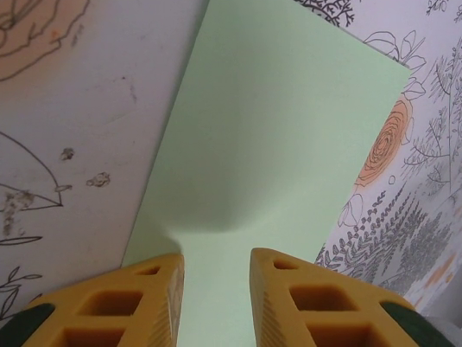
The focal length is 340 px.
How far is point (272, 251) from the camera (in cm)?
8.8
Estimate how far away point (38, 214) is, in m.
0.063
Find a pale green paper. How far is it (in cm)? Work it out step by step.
Location: (285, 100)
Edges: (185, 278), (317, 17)
Apparent span = √((317 - 185)² + (278 - 17)²) = 292 px
Real span ≈ 7.9 cm
Depth = focal length · real span / apparent span = 340 · 7.9 / 292 = 9.2 cm
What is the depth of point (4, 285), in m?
0.064
